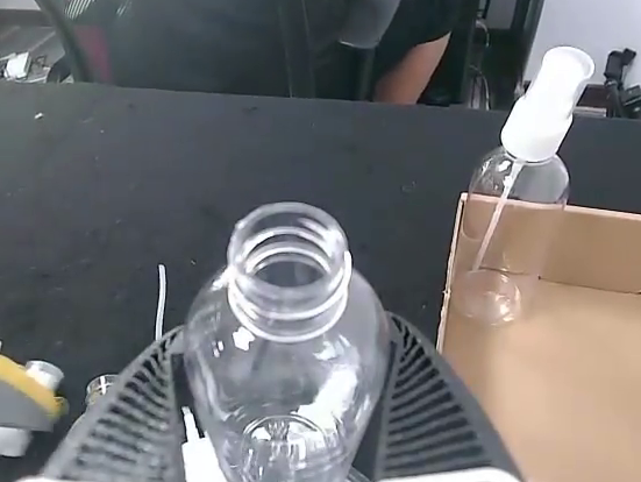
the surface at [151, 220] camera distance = 33 centimeters
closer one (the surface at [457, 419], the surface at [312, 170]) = The surface at [457, 419]
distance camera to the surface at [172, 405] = 10 centimeters
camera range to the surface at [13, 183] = 36 centimeters
